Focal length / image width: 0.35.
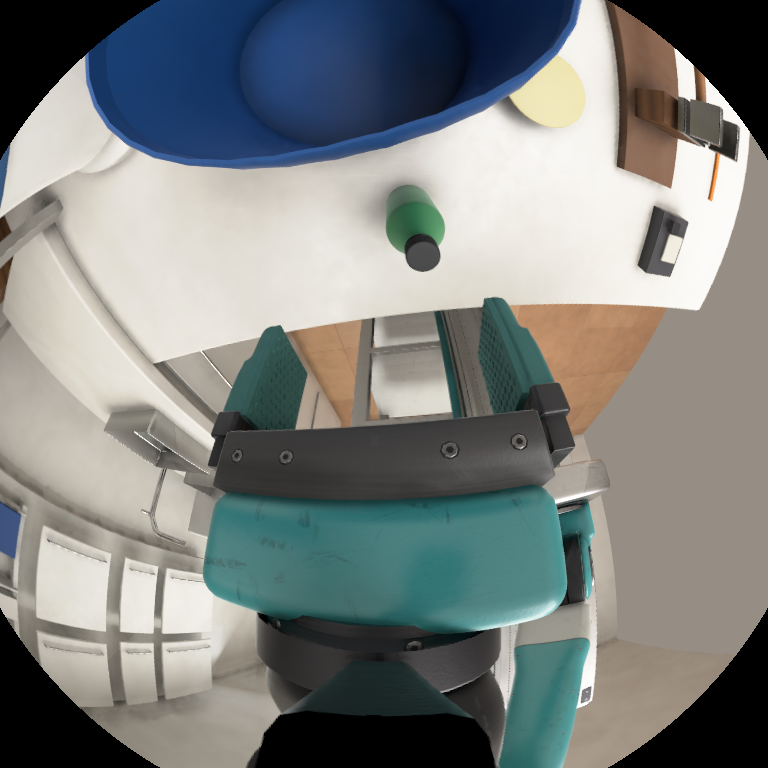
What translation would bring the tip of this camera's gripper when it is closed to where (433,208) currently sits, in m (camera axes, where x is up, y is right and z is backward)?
(0.144, 0.047, -0.083)

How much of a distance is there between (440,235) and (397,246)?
42mm

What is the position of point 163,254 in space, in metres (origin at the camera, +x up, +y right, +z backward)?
(0.231, -0.393, -0.323)

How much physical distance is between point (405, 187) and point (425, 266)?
6.27 inches

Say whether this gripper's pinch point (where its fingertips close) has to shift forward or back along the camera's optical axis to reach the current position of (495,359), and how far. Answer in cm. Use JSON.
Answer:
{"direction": "back", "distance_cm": 2.6}

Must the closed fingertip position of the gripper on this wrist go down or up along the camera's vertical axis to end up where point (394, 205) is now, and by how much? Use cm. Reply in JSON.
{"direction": "up", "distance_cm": 15.7}

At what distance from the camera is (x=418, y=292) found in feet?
1.372

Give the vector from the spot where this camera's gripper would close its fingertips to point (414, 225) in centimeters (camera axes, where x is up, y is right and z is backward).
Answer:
(11.5, 2.6, -7.3)

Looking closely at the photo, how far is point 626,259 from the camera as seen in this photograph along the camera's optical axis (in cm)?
31.0

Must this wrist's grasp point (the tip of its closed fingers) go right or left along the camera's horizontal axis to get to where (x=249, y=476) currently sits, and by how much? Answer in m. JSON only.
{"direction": "left", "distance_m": 0.038}

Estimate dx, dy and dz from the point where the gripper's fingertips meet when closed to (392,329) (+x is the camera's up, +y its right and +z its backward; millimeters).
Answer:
(198, 34, -939)

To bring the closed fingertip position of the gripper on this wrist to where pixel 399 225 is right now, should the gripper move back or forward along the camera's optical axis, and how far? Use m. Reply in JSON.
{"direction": "forward", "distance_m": 0.083}

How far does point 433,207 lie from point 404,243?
54 mm

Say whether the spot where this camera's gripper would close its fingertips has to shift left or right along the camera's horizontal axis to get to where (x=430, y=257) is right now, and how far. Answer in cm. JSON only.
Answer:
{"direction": "right", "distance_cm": 3.6}

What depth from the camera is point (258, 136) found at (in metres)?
0.164

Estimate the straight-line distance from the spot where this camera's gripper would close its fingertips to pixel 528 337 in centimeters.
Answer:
6.8

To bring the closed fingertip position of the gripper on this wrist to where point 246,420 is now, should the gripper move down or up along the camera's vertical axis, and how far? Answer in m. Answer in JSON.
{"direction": "down", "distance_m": 0.036}

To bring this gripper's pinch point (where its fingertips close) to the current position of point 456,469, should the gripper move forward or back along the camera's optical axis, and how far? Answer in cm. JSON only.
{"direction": "back", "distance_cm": 7.1}

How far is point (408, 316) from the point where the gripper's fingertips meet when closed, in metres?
0.922

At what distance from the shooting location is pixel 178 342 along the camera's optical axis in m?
0.495
